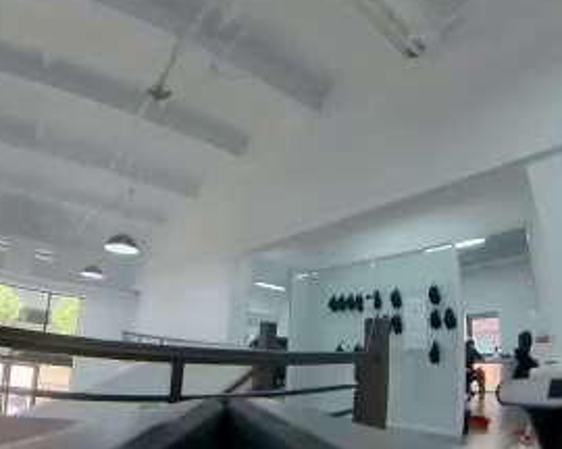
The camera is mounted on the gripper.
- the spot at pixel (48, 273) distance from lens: 17 feet
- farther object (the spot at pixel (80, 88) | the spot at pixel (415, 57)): The spot at pixel (80, 88)
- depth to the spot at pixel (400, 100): 9 feet
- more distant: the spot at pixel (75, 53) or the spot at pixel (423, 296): The spot at pixel (423, 296)
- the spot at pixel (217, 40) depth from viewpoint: 9 feet
